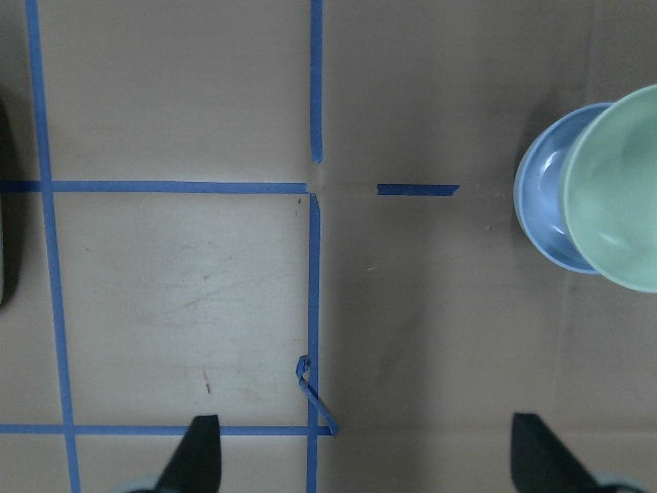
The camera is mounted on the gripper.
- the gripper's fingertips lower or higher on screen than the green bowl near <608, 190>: lower
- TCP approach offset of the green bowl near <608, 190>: 20.9 centimetres
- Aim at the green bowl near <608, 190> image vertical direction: up
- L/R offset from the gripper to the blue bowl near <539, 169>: 17.0 centimetres to the right
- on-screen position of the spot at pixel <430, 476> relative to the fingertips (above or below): below
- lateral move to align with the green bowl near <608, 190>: 19.8 centimetres to the right
